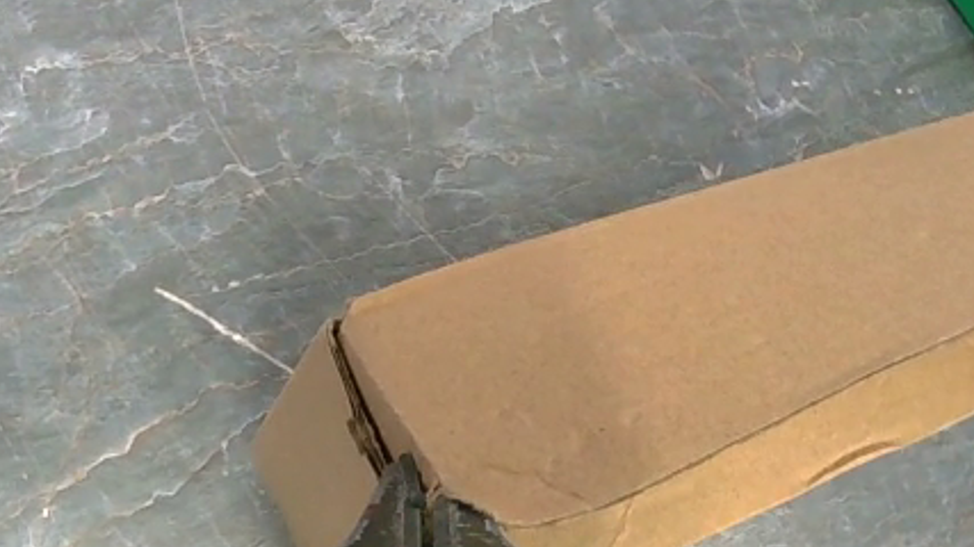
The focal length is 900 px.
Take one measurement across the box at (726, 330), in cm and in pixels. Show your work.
Physical size ≈ 6.4 cm
Edge pixels: (687, 197), (777, 503)
Size in pixels = √((777 - 687)² + (503 - 197)²) = 319 px
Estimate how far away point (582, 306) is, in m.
0.162
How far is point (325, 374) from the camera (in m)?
0.161
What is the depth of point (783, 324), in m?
0.167
